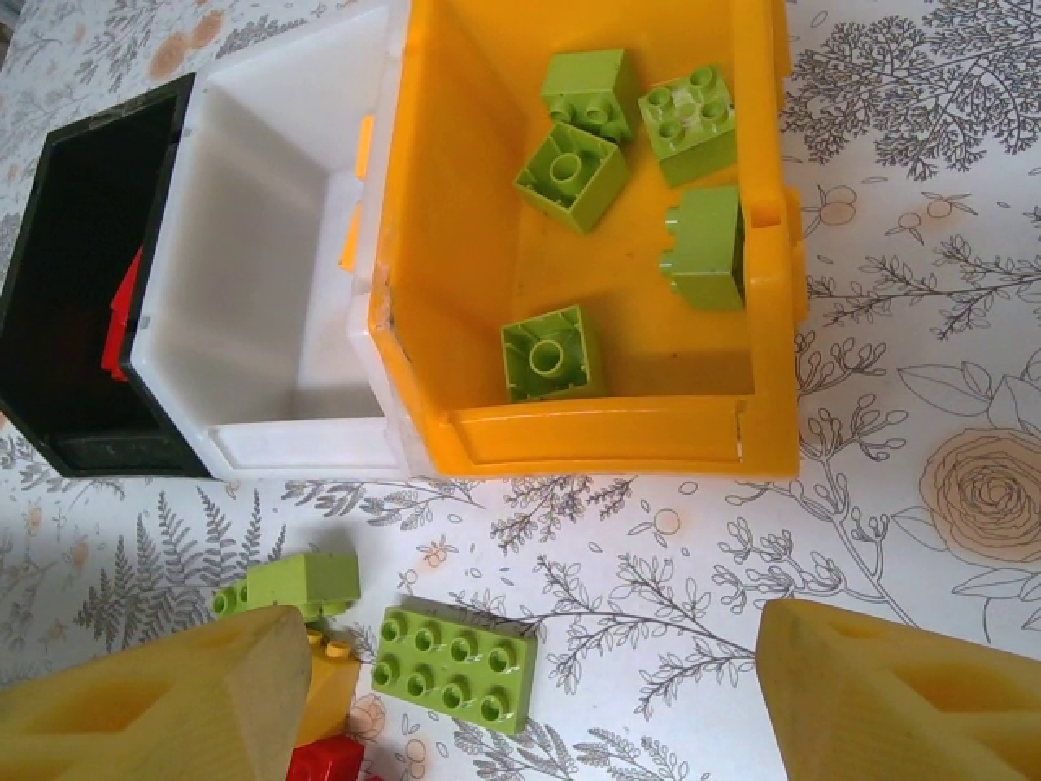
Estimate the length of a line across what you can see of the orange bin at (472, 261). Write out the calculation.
Actual size: about 12.4 cm
Edges: (379, 238), (797, 238)
Size in the image = 797 - 379 = 418 px
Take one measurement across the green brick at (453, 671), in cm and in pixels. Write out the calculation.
Actual size: about 3.1 cm
Edges: (444, 713), (464, 625)
Size in the image = sqrt((464 - 444)^2 + (713 - 625)^2) = 90 px
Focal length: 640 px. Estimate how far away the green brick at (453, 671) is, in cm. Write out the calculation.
Depth = focal length * actual size / size in the image = 640 * 3.1 / 90 = 22.0 cm
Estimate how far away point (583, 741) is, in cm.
21.4
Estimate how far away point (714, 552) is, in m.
0.211
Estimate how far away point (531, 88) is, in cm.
26.3
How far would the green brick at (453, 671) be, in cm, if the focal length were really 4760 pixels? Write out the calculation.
Depth = focal length * actual size / size in the image = 4760 * 3.1 / 90 = 164.0 cm
